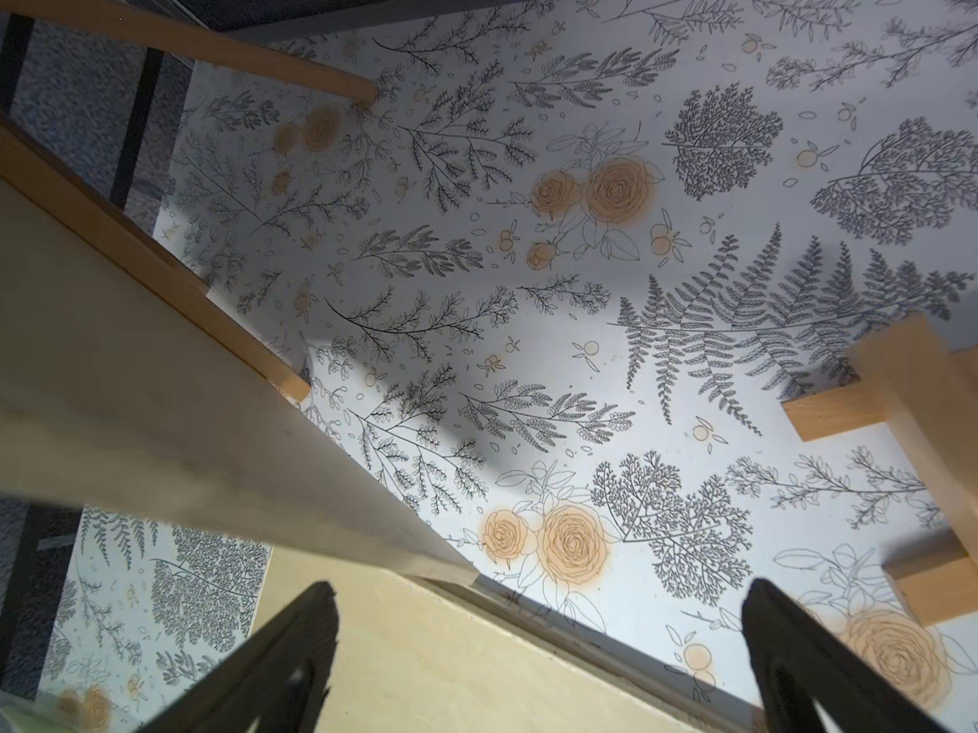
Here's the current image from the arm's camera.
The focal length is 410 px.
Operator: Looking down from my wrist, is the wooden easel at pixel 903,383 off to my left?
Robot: no
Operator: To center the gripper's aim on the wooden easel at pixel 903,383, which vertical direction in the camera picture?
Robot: up
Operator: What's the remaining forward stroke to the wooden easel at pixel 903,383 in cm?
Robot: 7.1
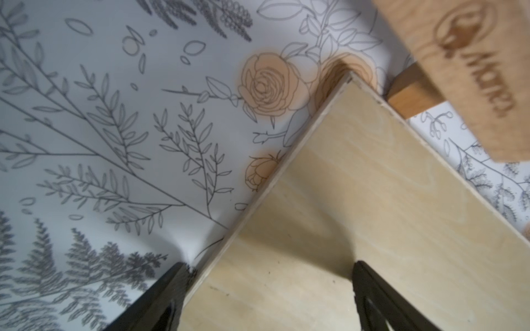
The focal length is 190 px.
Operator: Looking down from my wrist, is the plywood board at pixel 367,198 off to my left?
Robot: no
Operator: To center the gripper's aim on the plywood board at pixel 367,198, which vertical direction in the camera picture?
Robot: up
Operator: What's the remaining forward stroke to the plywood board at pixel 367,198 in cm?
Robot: 2.0
